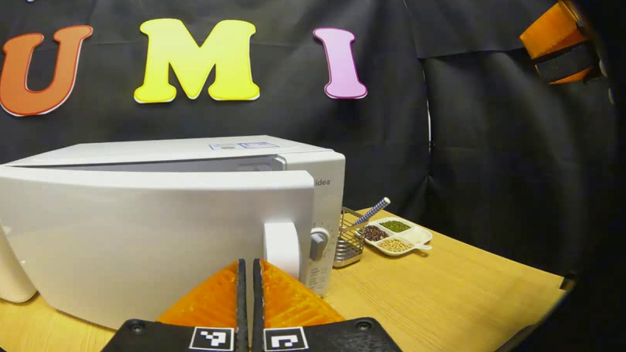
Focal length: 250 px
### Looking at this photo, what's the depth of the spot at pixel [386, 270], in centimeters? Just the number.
43.3

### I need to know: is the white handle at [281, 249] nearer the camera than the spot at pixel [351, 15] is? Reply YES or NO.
YES

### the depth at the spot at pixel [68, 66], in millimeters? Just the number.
329

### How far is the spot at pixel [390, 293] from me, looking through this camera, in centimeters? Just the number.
35.8

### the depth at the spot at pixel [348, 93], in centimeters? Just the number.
75.8

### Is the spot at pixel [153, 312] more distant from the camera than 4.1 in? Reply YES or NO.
YES

